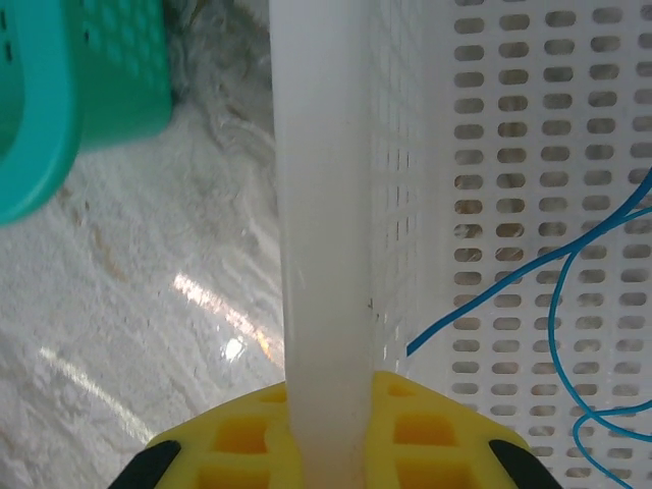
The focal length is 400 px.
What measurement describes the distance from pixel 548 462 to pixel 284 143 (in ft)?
0.65

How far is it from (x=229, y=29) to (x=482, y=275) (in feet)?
0.52

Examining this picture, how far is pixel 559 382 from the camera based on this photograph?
175 millimetres

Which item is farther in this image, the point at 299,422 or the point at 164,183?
the point at 164,183

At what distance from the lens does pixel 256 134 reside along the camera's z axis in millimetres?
187

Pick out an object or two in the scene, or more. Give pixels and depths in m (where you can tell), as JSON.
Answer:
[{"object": "white basket", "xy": [317, 204], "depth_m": 0.062}, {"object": "blue cable", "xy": [554, 303]}]

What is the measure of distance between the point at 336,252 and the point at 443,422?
36mm

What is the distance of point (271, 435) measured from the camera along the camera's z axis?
67mm

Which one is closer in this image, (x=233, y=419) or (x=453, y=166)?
(x=233, y=419)

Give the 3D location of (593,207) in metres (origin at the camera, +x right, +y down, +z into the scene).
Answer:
(0.109, -0.015, 0.162)

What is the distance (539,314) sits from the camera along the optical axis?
17.2cm

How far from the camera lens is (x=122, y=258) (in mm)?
210

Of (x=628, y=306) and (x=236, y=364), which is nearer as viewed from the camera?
(x=628, y=306)

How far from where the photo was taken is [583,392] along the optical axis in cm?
17.4

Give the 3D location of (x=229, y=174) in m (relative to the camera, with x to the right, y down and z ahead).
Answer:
(-0.047, -0.034, 0.192)

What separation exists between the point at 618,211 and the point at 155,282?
217 mm

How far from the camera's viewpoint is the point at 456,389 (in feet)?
0.60

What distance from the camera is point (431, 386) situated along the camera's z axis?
0.602ft
